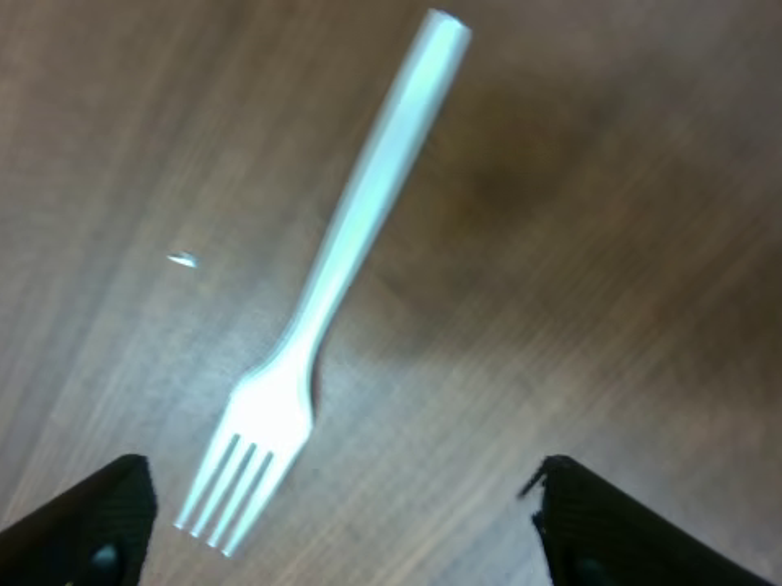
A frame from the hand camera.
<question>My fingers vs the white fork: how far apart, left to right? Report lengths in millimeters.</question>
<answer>29 mm left</answer>
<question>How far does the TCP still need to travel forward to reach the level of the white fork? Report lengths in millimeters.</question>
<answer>69 mm</answer>
